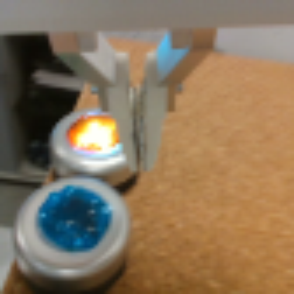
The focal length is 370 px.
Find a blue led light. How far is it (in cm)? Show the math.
Position in the image: (71, 218)
Edge pixels: (50, 194), (97, 241)
Size in the image = sqrt((97 - 50)^2 + (241 - 194)^2) = 66 px
Real size: about 4.4 cm
Distance = focal length * real size / size in the image = 370 * 4.4 / 66 = 24.7 cm
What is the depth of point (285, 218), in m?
0.281
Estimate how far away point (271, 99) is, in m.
0.378
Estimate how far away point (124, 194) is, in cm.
28.6
